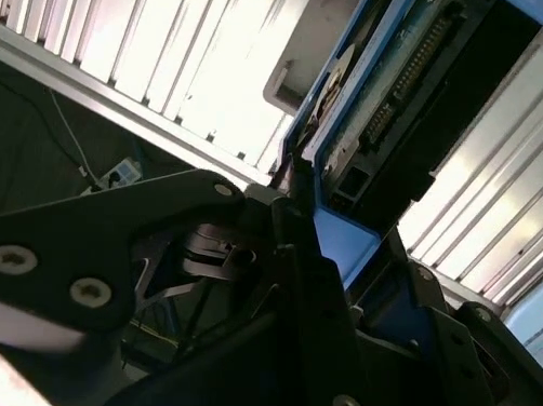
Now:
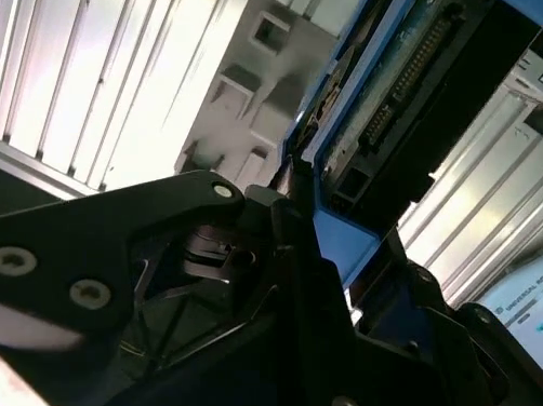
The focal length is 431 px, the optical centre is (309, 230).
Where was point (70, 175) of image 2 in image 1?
[145, 104]
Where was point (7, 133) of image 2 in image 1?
[77, 57]
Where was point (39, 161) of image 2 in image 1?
[111, 87]
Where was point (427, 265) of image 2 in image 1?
[528, 206]
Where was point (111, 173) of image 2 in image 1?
[189, 102]
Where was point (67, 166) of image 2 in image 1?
[142, 95]
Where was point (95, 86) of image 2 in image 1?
[179, 3]
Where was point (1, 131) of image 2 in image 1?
[71, 55]
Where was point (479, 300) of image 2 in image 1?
out of view
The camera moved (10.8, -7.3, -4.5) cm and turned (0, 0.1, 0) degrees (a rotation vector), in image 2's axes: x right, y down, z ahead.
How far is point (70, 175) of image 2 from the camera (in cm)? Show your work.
In image 1: (145, 104)
Lens distortion: small
Corrected for the turn = (145, 104) rotated by (0, -0.1, 0) degrees = (144, 104)
Parallax in x = 144 − 70 = 74 px
Pixels from centre = 144 − 309 = -165 px
Depth = (focal length × move right − pixels from centre × move ahead) / parallax = (431 × 10.8 − (-165) × (-4.5)) / 74 = (4654.8 − 742.5) / 74 = 3912.3 / 74 = 52.9 cm
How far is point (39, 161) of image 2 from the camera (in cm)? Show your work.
In image 1: (111, 87)
Lens distortion: small
Corrected for the turn = (111, 87) rotated by (0, -0.1, 0) degrees = (110, 87)
Parallax in y = 87 − 161 = -74 px
Pixels from centre = 87 − 230 = -143 px
Depth = (focal length × move down − pixels from centre × move ahead) / parallax = (431 × (-7.3) − (-143) × (-4.5)) / (-74) = (-3146.3 − 643.5) / (-74) = -3789.8 / (-74) = 51.2 cm
